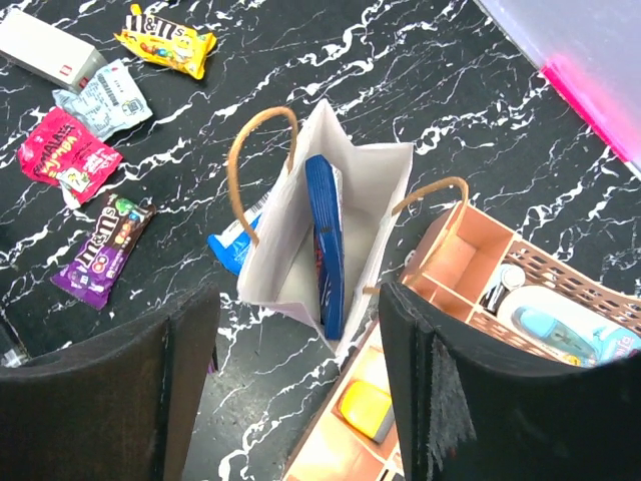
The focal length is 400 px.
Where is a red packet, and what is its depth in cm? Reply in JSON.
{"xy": [61, 154], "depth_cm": 45.6}
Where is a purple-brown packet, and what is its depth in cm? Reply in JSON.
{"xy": [92, 273], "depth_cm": 42.8}
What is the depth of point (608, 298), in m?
0.377
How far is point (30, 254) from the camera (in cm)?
45.2
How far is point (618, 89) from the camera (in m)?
0.460
